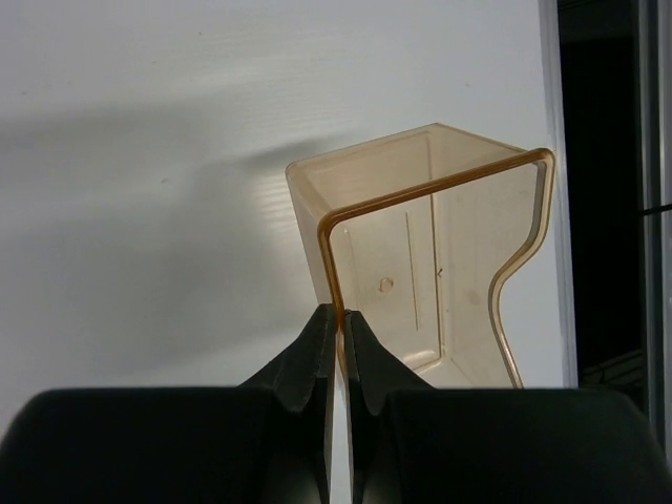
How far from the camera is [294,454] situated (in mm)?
52

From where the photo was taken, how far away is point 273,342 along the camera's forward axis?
0.928 feet

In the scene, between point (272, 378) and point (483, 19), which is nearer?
point (272, 378)

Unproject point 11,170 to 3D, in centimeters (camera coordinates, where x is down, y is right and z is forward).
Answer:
(-4.7, -18.1, 22.2)

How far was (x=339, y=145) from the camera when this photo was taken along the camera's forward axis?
27.4 centimetres

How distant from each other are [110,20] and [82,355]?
0.635 ft

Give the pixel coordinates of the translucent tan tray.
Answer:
(399, 263)

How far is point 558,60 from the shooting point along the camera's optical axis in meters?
0.32

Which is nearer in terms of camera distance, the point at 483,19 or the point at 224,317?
the point at 224,317

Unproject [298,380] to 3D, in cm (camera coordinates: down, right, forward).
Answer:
(2.4, -0.9, 8.1)

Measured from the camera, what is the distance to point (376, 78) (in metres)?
0.28

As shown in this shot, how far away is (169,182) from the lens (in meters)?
0.25

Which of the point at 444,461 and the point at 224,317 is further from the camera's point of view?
the point at 224,317

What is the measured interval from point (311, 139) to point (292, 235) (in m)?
0.06

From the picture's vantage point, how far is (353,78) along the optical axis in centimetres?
27.0

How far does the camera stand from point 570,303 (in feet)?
1.19

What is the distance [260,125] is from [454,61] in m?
0.14
